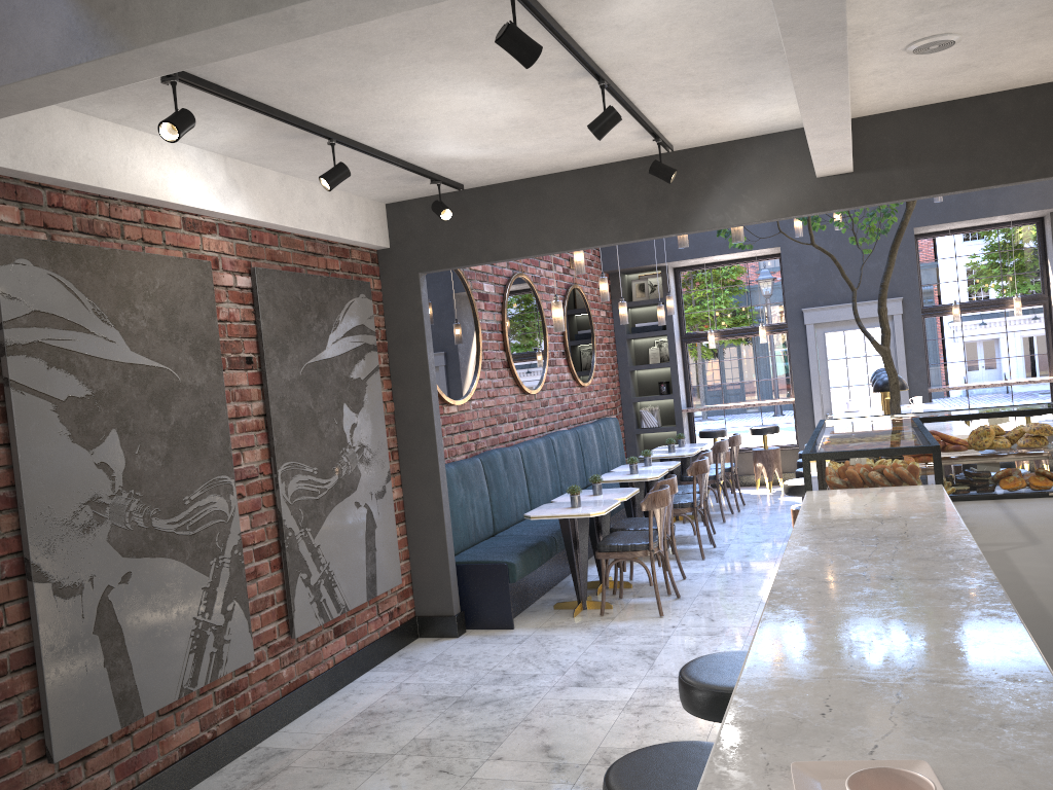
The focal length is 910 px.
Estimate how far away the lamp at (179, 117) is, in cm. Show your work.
Edge pixels: (176, 82), (161, 137)
True size ≈ 21.5 cm
Size in pixels = √((176 - 161)² + (137 - 82)²) = 57 px
Distance from the camera = focal length × true size / size in pixels = 910 × 21.5 / 57 = 343.2 cm
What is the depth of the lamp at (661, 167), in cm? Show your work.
Edge pixels: (660, 141), (649, 173)
True size ≈ 19.1 cm
Size in pixels = √((660 - 649)² + (173 - 141)²) = 34 px
Distance from the camera = focal length × true size / size in pixels = 910 × 19.1 / 34 = 511.2 cm
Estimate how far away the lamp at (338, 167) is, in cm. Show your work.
Edge pixels: (328, 141), (348, 178)
True size ≈ 20.0 cm
Size in pixels = √((348 - 328)² + (178 - 141)²) = 42 px
Distance from the camera = focal length × true size / size in pixels = 910 × 20.0 / 42 = 433.3 cm
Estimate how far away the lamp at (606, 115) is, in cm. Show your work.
Edge pixels: (605, 84), (590, 131)
True size ≈ 21.5 cm
Size in pixels = √((605 - 590)² + (131 - 84)²) = 49 px
Distance from the camera = focal length × true size / size in pixels = 910 × 21.5 / 49 = 399.3 cm
